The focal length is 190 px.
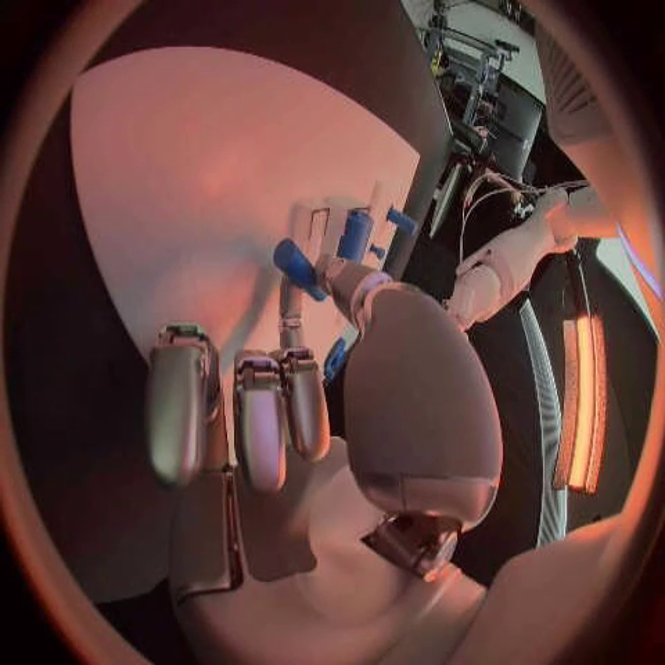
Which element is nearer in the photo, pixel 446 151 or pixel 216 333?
pixel 216 333

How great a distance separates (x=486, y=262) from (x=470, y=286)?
73 millimetres

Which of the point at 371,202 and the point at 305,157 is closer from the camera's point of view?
the point at 305,157

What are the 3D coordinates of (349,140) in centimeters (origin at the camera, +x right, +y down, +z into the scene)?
(1.7, -12.0, 11.7)

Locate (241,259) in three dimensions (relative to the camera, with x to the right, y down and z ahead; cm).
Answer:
(-5.1, -3.4, 10.0)

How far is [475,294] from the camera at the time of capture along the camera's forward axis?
29.1cm

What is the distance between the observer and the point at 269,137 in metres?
0.074

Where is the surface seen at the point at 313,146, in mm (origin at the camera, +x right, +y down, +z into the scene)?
(-9, -95, 97)

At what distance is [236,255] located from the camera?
0.313 feet

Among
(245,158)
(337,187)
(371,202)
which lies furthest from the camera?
(371,202)

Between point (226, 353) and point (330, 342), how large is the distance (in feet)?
0.698

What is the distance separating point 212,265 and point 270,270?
1.74 inches

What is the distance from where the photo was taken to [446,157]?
1.441ft

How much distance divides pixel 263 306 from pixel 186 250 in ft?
0.232

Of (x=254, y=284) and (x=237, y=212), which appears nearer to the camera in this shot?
(x=237, y=212)

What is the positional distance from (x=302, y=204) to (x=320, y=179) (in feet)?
0.069

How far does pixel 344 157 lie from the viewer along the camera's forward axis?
0.123m

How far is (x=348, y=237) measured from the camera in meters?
0.148

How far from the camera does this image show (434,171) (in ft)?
1.268

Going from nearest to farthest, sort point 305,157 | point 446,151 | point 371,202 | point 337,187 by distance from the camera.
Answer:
point 305,157 → point 337,187 → point 371,202 → point 446,151

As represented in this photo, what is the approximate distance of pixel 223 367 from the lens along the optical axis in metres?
0.127

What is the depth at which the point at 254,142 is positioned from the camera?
70mm

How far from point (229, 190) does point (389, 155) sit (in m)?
0.188
